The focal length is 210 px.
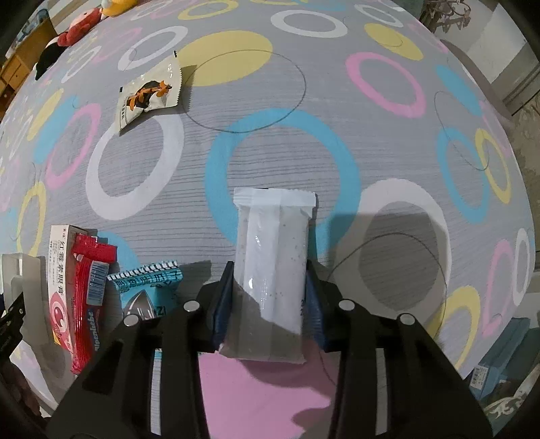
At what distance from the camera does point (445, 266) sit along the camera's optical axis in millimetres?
118

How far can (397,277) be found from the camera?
116mm

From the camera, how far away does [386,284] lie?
0.115m

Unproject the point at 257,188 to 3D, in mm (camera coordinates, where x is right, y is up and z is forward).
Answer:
(-8, 18, 127)

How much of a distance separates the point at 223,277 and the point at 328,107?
144 mm

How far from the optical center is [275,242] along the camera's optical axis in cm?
10.9

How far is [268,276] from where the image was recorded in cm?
10.2

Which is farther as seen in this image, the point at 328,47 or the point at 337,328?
the point at 328,47

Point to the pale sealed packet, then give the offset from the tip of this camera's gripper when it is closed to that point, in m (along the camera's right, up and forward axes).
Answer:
(273, 250), offset (0.001, 0.019, -0.022)

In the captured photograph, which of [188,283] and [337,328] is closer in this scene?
[337,328]

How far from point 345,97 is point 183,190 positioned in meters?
0.150

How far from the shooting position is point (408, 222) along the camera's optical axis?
0.412 ft

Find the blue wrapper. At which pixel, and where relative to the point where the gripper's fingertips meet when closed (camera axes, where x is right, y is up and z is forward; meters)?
[149, 290], offset (-0.064, -0.002, -0.039)

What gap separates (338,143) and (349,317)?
11.7 cm

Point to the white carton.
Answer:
(59,267)

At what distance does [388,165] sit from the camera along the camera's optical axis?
135 millimetres

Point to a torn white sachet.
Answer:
[149, 95]

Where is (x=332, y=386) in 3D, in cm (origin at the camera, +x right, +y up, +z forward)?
(4.1, -11.1, 9.8)

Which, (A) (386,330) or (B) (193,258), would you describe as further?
(B) (193,258)

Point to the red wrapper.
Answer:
(88, 290)

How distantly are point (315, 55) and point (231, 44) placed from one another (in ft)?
0.299

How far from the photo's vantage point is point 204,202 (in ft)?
0.418
